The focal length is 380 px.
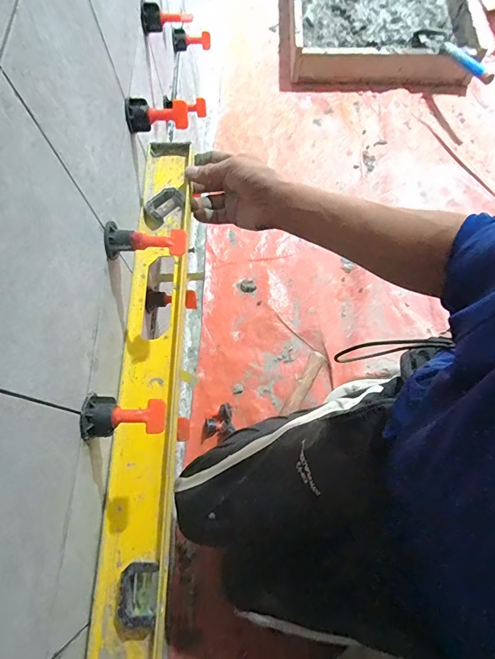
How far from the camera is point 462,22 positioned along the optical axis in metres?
1.093

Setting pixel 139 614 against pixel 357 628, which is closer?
pixel 139 614

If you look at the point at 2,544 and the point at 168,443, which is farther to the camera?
the point at 168,443

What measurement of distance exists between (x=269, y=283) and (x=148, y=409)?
0.639m

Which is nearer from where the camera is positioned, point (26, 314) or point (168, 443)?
point (26, 314)

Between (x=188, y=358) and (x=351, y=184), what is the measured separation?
627 mm

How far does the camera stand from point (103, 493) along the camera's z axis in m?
0.312

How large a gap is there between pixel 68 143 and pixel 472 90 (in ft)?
4.123

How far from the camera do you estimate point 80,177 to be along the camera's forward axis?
0.270 metres

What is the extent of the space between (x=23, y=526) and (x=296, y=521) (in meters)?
0.384

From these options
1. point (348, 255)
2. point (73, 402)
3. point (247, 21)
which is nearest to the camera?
point (73, 402)

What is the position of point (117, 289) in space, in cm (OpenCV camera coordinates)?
(-11.8, -3.6, 34.2)

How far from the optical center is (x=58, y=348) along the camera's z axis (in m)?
0.241

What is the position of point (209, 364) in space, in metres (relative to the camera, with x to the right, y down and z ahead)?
(-0.083, 0.078, 0.827)

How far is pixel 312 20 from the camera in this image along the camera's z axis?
3.687 feet

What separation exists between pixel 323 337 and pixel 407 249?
470 millimetres

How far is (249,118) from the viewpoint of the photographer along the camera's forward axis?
106.8 cm

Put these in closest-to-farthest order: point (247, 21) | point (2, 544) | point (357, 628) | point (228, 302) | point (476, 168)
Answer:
point (2, 544) → point (357, 628) → point (228, 302) → point (476, 168) → point (247, 21)

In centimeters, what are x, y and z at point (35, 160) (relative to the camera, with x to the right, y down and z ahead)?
(-12.2, -9.7, 21.7)

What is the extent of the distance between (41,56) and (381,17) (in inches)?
50.43

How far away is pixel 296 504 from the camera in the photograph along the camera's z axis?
50.2 centimetres

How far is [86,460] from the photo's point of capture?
0.923ft

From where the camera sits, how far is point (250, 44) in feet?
3.882
